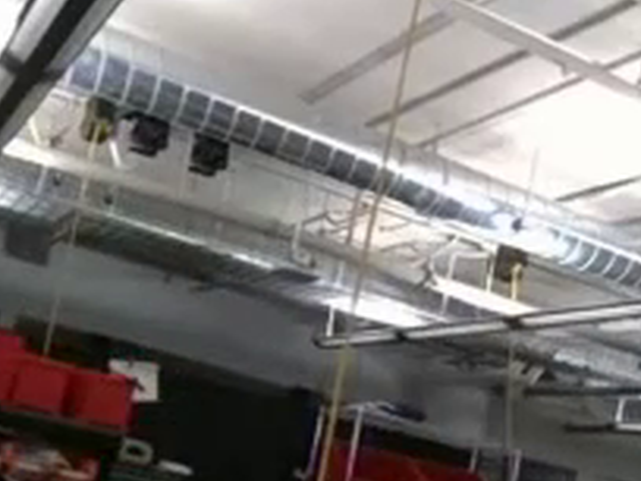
(1) How far apart, point to point, are pixel (23, 435) and pixel (51, 328)? (Unit: feet)
Solution: 7.7 feet
(2) Distance from camera to pixel (51, 328) minus distance to pixel (23, 435): what is it? (Unit: feet)
Solution: 7.5 feet
(3) Find which of pixel (570, 45) and pixel (64, 378) lies farther from the camera.
Solution: pixel (570, 45)
(4) For my depth test, please say which of pixel (441, 108) and pixel (419, 353) is the farther object.
Solution: pixel (419, 353)
(5) At what distance from the camera does pixel (472, 253) appear? (Unit: feet)
Solution: 16.7 feet
